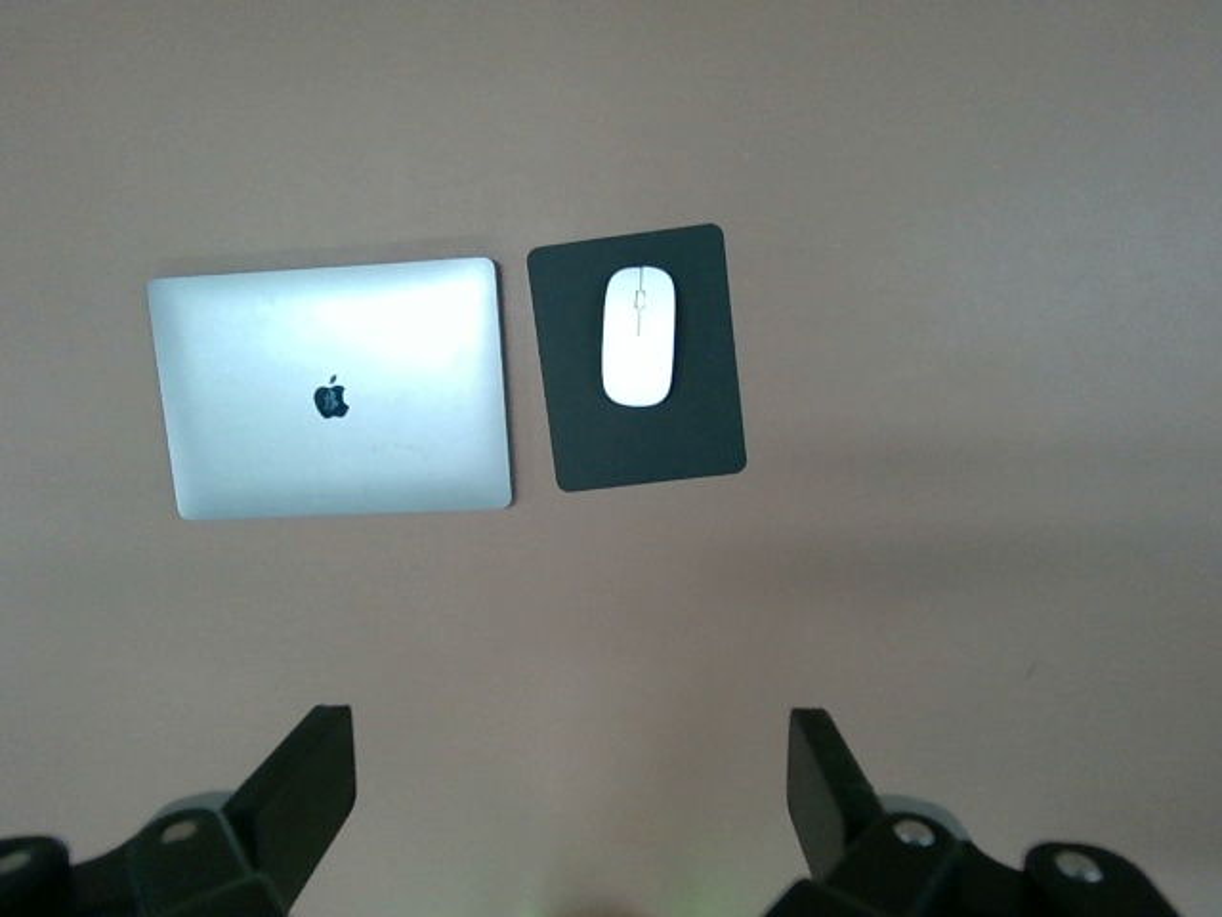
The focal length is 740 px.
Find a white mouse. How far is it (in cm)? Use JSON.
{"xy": [638, 310], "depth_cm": 60.1}
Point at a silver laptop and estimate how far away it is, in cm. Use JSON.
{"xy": [329, 390], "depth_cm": 63.5}
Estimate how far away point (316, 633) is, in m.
0.675
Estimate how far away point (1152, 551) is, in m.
0.629
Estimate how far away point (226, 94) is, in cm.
60.9
